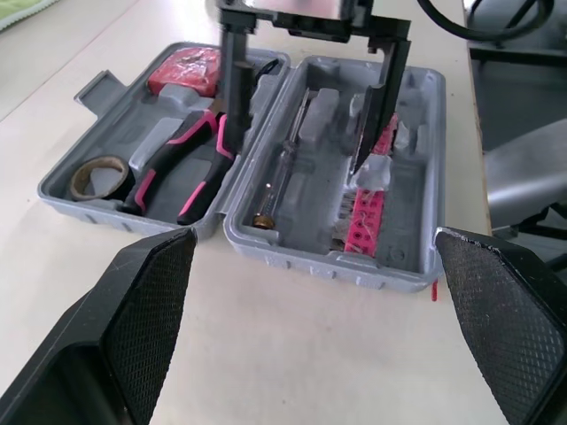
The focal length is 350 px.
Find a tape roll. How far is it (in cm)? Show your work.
Pixel: (120, 189)
Opposite edges: (71, 178), (134, 178)
Span in the image = 134 − 71 = 63 px
True span ≈ 4.1 cm
Distance = focal length × true span ÷ span in the image = 350 × 4.1 ÷ 63 = 22.8 cm
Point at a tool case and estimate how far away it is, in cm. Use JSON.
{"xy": [133, 115], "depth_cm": 28.4}
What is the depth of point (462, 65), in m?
0.323
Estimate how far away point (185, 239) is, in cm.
9.1
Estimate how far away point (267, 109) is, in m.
0.266
